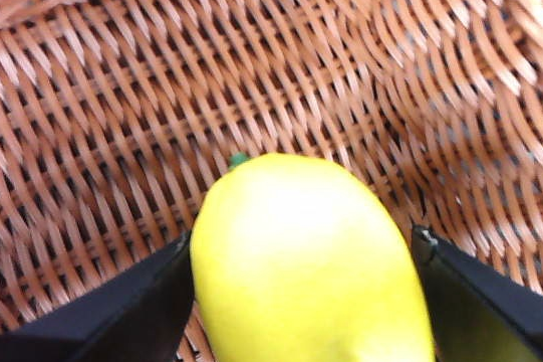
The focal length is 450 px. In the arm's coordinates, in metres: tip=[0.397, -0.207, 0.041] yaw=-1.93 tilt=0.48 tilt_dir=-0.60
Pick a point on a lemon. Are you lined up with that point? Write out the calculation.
Lemon: pixel (310, 295)
Spot straight below the gripper: (307, 242)
Offset right in the image: about -0.004 m
Offset up in the image: about -0.008 m
Image right, in the arm's axes = (cos(yaw), sin(yaw)) = (cos(-1.93), sin(-1.93)) = (-0.352, -0.936)
Image up, in the arm's axes = (-sin(yaw), cos(yaw)) = (0.936, -0.352)
Move = offset right * image right + offset up * image up = -0.004 * (-0.352, -0.936) + (-0.008) * (0.936, -0.352) = (-0.006, 0.007) m
New position = tip + move = (0.397, -0.207) + (-0.006, 0.007) = (0.391, -0.200) m
Length of the move = sqrt((-0.006)^2 + 0.007^2) = 0.009 m
Lined up (within 0.02 m)? 0.009 < 0.02, so yes
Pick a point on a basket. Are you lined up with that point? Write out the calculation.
Basket: pixel (403, 44)
Spot straight below the gripper: (307, 242)
Offset right in the image: about 0.033 m
Offset up in the image: about 0.061 m
Image right, in the arm's axes = (cos(yaw), sin(yaw)) = (cos(-1.93), sin(-1.93)) = (-0.352, -0.936)
Image up, in the arm's axes = (-sin(yaw), cos(yaw)) = (0.936, -0.352)
Move = offset right * image right + offset up * image up = 0.033 * (-0.352, -0.936) + 0.061 * (0.936, -0.352) = (0.045, -0.052) m
New position = tip + move = (0.397, -0.207) + (0.045, -0.052) = (0.442, -0.259) m
Length of the move = sqrt(0.045^2 + (-0.052)^2) = 0.069 m
Lined up (within 0.02 m)? 0.069 >= 0.02, so no
